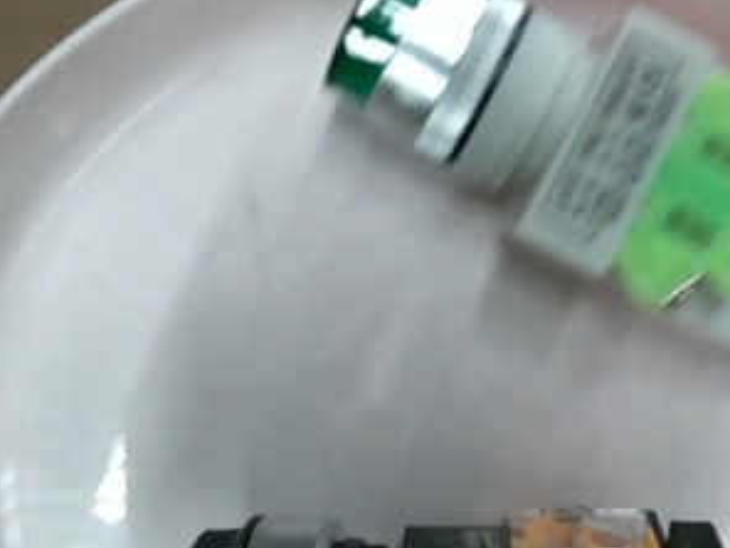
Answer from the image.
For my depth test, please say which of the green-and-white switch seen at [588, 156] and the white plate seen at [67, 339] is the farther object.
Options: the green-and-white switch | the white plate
the white plate
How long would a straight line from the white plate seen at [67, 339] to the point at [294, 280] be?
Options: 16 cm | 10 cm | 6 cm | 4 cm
4 cm
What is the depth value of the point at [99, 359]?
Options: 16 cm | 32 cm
16 cm
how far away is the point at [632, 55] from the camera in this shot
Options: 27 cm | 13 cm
13 cm
